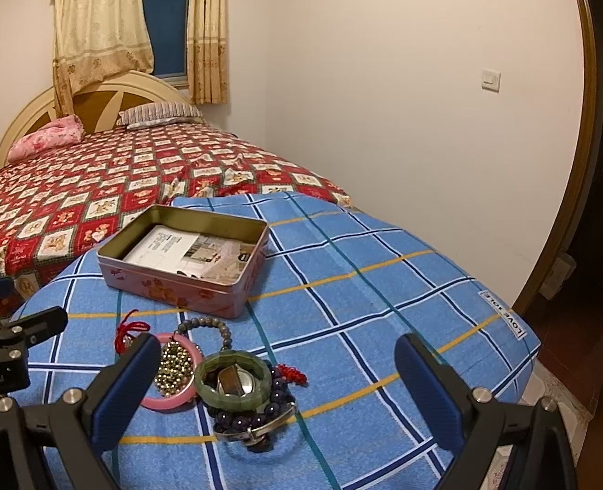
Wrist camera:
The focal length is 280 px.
[request] What is the distance between the camera and point 97,100 (inches)? Roughly is fine. Use a full sentence.
[reply] From where the picture was taken, point 97,100 is about 60 inches away.
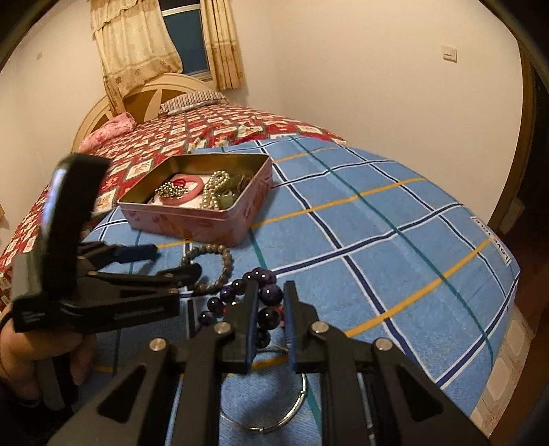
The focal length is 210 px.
[request] What is the distance between the camera and point 256,95 (inches)? Roughly is fine. Use a full sentence.
[reply] From where the picture was taken, point 256,95 is about 81 inches away.
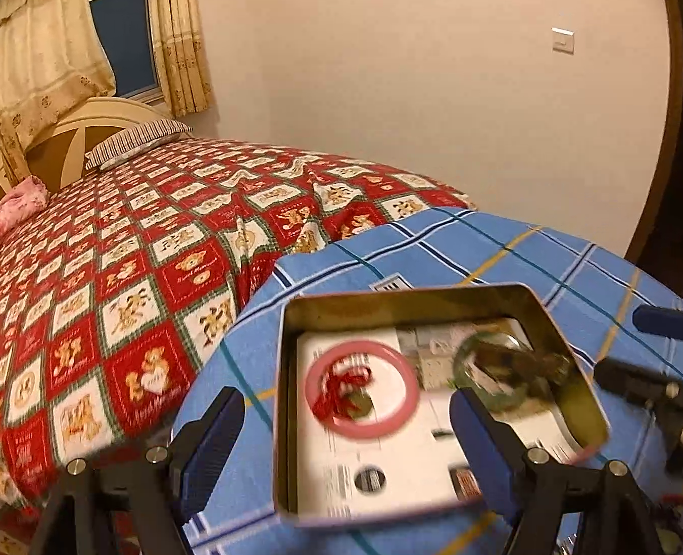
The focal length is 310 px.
[request] What is the distance between the camera and point 456,263 (inches)? Roughly is fine. Use a full sentence.
[reply] From where the picture was taken, point 456,263 is about 12 inches away.
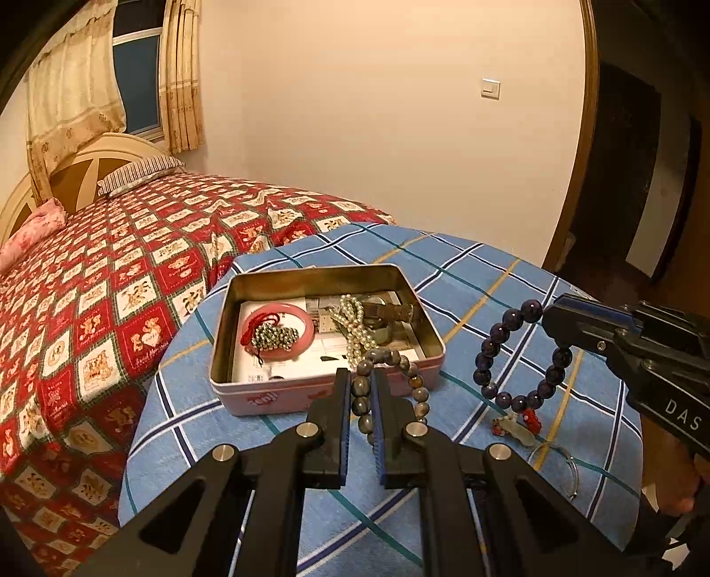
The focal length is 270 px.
[request] What is the distance between the camera and point 305,94 (inches)? Roughly is fine. Use a full sentence.
[reply] From where the picture was taken, point 305,94 is about 54 inches away.
